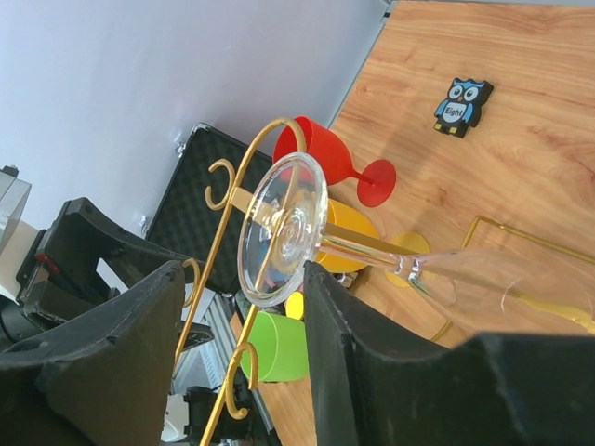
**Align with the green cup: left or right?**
right

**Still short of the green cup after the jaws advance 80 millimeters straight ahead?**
yes

